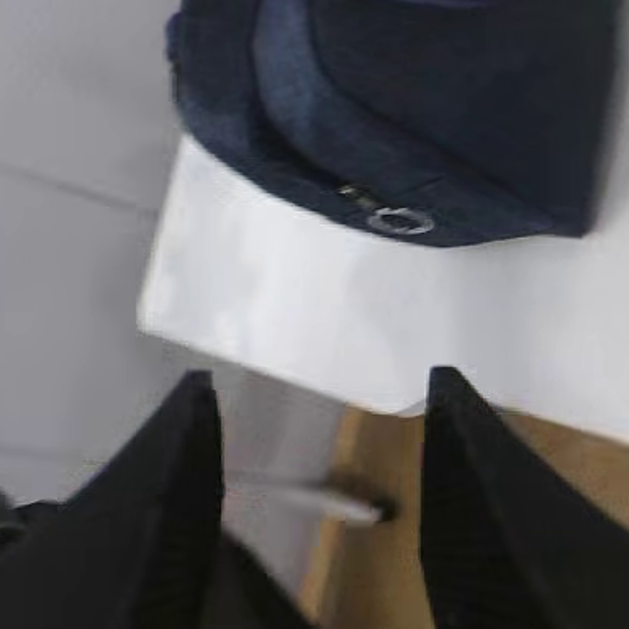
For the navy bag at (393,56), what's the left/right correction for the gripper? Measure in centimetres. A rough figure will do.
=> 4 to the right
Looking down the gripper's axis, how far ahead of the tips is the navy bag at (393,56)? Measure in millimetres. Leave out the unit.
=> 246
